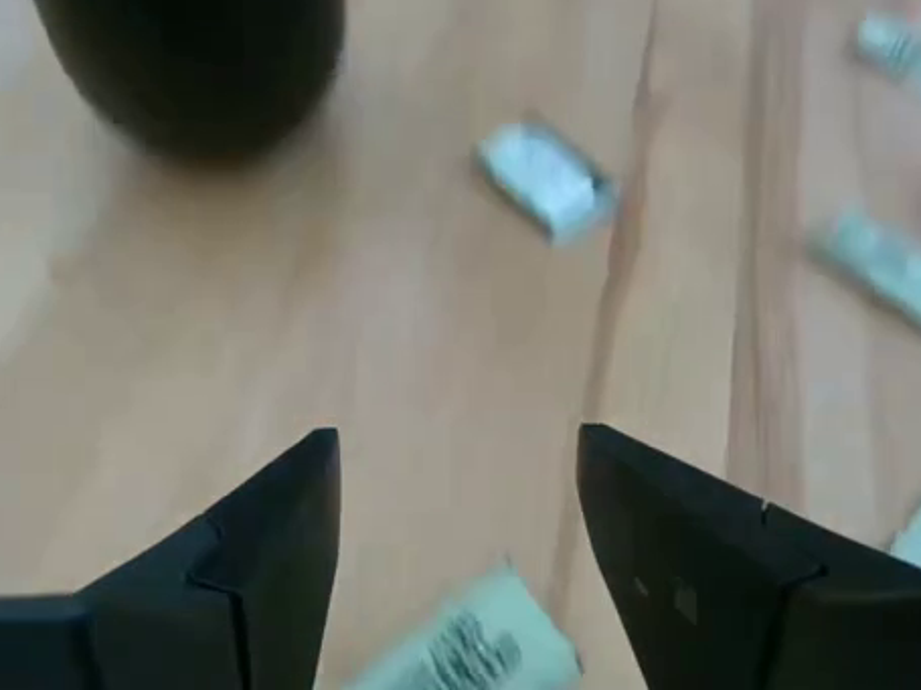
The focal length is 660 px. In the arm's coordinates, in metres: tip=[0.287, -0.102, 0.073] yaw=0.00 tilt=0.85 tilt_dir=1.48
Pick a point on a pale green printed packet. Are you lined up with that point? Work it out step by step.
Pale green printed packet: at (917, 59)
Going straight down, the gripper lands at: (399, 549)
Gap right in the image ≈ 0.248 m
Gap up in the image ≈ 0.226 m
Image right, in the arm's axes = (cos(yaw), sin(yaw)) = (cos(0.00), sin(0.00)) = (1.000, 0.000)
Image up, in the arm's axes = (-sin(yaw), cos(yaw)) = (0.000, 1.000)
Move = gap right × image right + gap up × image up = 0.248 × (1.000, 0.000) + 0.226 × (0.000, 1.000) = (0.248, 0.226) m
Goal = tip + move = (0.287, -0.102) + (0.248, 0.226) = (0.535, 0.124) m
Length of the move = √(0.248² + 0.226²) = 0.336 m
Lined up (within 0.02 m)? 0.336 ≥ 0.02, so no
